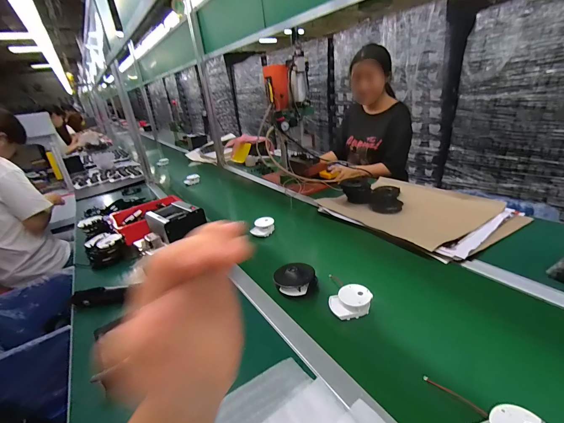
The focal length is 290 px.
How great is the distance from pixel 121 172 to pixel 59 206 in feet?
1.248

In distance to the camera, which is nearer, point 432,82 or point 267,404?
point 267,404

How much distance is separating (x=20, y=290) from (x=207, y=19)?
1509 millimetres

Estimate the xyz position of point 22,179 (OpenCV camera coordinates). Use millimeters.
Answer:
(-1060, -130, 1172)

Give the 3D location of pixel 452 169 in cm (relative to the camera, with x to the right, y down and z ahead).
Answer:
(121.3, -29.8, 204.3)

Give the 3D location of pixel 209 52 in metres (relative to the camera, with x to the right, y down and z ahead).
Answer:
(-0.399, -0.881, 1.589)

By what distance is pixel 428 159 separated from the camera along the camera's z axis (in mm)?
2171

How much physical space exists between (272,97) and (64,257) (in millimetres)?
1217

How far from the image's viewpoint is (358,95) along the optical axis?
4.353ft

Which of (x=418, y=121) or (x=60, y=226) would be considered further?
(x=418, y=121)

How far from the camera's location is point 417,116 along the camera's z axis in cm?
208.4

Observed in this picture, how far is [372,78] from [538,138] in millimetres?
1064

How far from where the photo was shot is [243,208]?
1.701 meters

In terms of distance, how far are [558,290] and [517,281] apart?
0.069m

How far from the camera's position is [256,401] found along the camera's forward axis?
1.420 ft

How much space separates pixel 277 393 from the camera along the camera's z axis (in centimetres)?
44.1

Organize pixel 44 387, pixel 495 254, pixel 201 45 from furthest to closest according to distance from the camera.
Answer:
pixel 201 45 → pixel 44 387 → pixel 495 254

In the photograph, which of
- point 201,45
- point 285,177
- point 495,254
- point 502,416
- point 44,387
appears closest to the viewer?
point 502,416

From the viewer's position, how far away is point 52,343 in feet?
2.799

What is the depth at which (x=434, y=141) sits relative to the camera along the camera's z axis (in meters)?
2.106

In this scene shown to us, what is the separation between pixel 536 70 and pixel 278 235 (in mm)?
1591

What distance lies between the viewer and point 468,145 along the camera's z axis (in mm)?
1913

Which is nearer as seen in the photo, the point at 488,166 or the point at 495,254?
the point at 495,254
